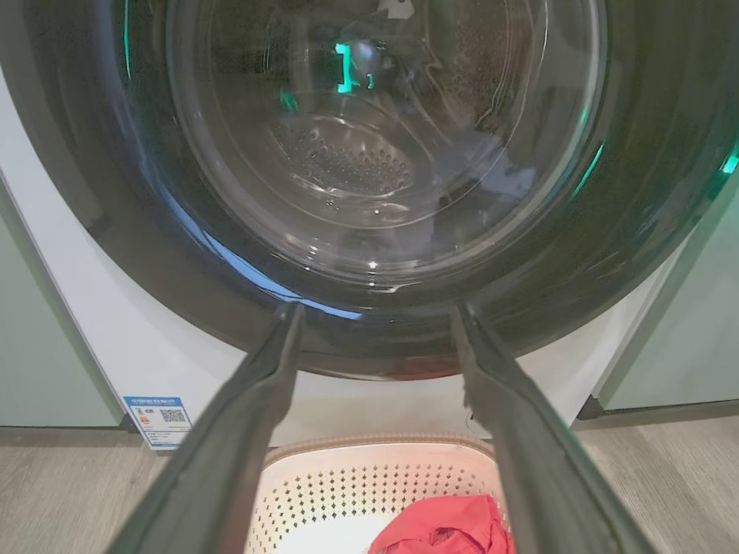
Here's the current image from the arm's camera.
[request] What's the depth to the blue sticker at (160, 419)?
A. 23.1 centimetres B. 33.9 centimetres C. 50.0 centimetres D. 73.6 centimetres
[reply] C
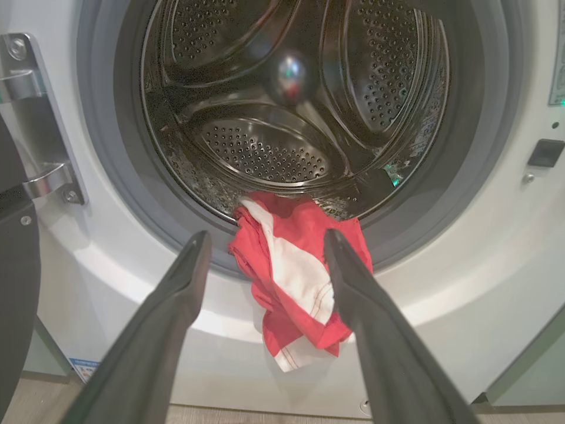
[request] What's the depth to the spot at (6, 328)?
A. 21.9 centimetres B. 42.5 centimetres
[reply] A
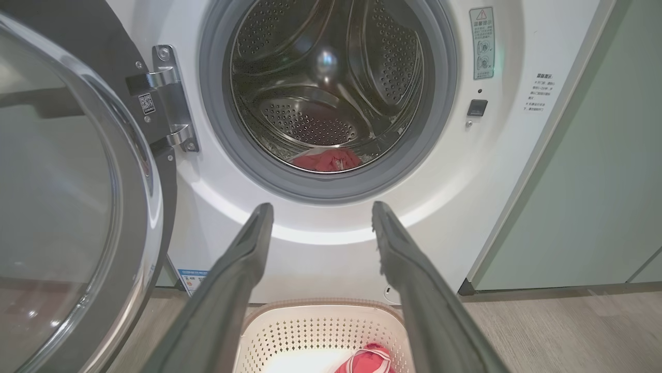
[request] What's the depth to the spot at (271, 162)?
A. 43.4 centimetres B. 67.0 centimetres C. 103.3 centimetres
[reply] A
